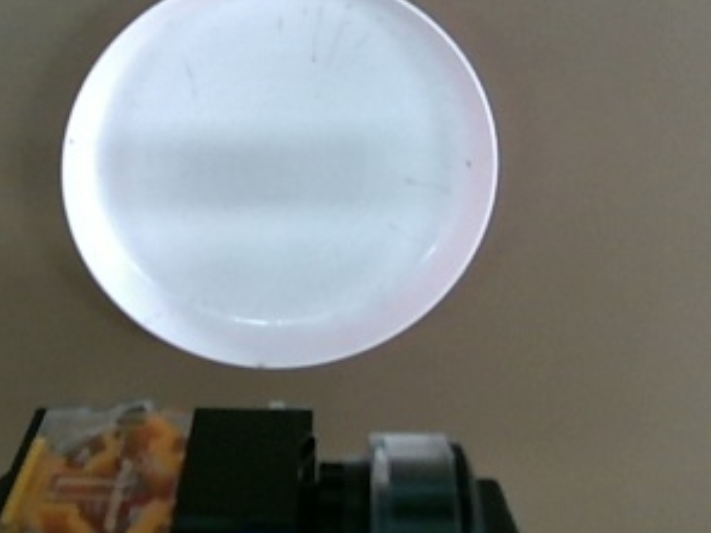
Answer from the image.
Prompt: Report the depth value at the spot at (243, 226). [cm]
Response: 41.9 cm

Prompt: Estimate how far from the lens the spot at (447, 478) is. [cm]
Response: 13.6 cm

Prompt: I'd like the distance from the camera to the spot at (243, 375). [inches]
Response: 18.1 in

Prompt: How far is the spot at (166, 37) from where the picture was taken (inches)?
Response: 14.5 in

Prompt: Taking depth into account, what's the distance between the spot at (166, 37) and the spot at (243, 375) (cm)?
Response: 17.4 cm

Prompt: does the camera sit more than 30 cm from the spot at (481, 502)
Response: no

